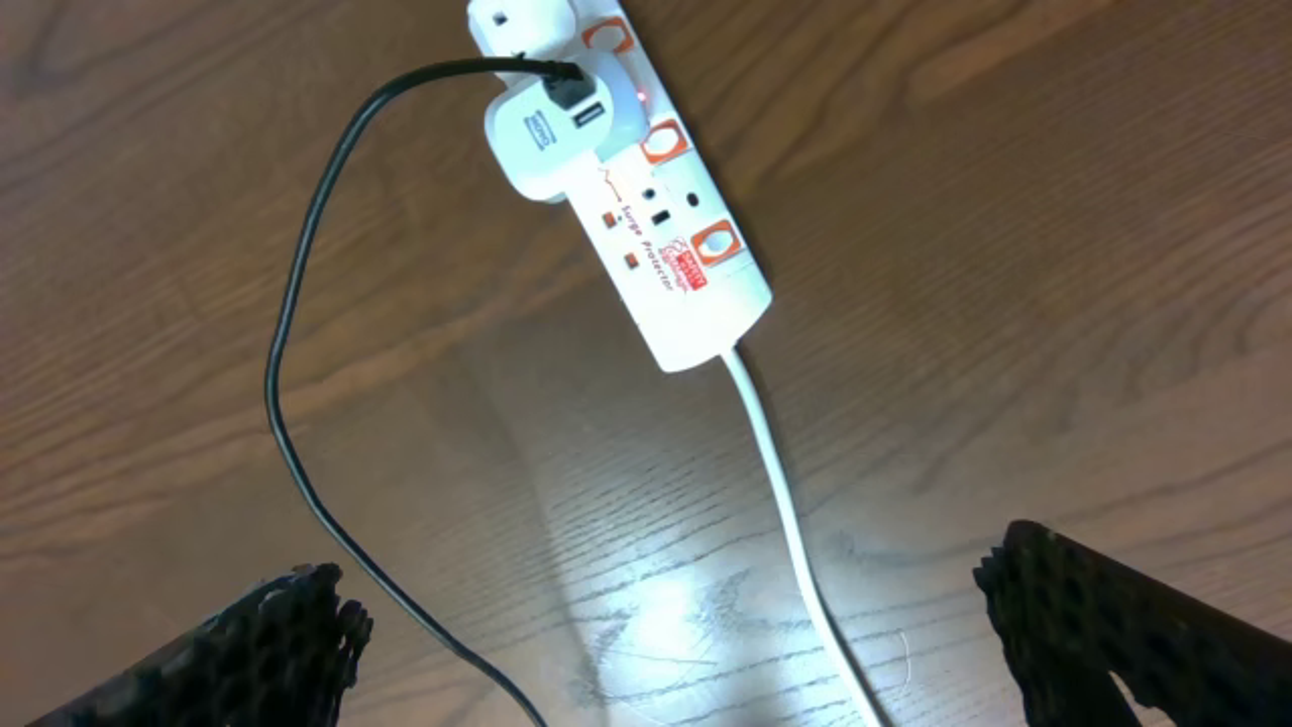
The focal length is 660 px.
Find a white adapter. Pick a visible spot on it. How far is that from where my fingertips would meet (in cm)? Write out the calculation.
Where the fingertips would meet: pixel (638, 601), depth ≈ 9.5 cm
White adapter: pixel (594, 148), depth ≈ 28.3 cm
Forward = object depth - fingertip depth = 28.3 - 9.5 = 18.8 cm
Right of the fingertips ≈ -1.9 cm
Down from the fingertips ≈ -12.7 cm
Total distance = √(forward² + right² + down²) = √(18.8² + (-1.9)² + (-12.7)²) = 22.8 cm
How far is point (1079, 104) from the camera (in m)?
0.32
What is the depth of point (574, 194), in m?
0.32
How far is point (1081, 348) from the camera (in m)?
0.33
